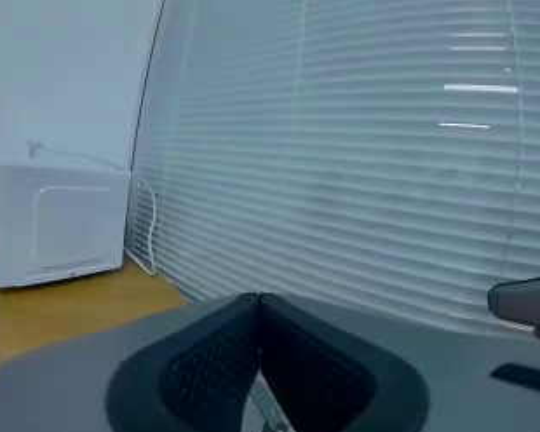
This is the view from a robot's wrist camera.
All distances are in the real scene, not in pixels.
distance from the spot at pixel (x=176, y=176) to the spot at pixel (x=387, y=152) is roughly 18 inches
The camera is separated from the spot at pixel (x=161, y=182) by 24 inches.
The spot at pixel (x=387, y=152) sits 14 inches from the camera.
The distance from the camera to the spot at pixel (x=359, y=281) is 15 inches.
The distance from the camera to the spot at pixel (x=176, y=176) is 23 inches.
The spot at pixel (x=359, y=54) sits 14 inches from the camera.
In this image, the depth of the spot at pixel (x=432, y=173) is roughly 13 inches.
